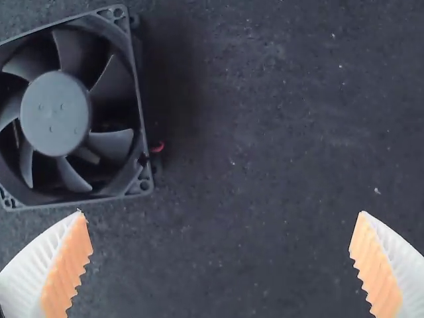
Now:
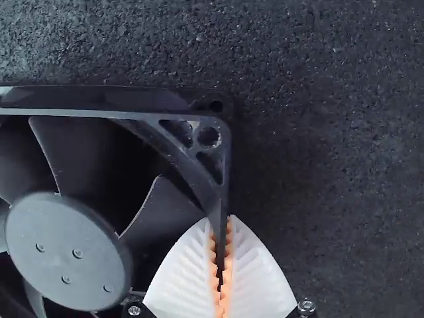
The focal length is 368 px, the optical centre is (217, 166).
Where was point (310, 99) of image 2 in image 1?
[226, 24]
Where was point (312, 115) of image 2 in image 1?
[227, 32]
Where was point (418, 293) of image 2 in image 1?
[324, 169]
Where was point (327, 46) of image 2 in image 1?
out of view
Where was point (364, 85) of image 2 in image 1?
[258, 16]
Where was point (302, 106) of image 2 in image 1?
[222, 28]
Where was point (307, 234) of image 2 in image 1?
[229, 107]
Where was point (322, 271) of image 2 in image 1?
[242, 137]
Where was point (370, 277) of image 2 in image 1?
[278, 146]
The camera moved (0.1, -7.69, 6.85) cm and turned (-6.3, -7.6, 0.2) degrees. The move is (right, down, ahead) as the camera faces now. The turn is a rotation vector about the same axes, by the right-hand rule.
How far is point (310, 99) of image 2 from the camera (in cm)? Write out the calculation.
Same point in image 1: (226, 24)
Lens distortion: too large to triangulate
Estimated depth ≈ 10.3 cm
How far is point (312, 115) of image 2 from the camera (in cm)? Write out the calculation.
Same point in image 1: (227, 32)
Lens distortion: too large to triangulate
Estimated depth ≈ 10.5 cm
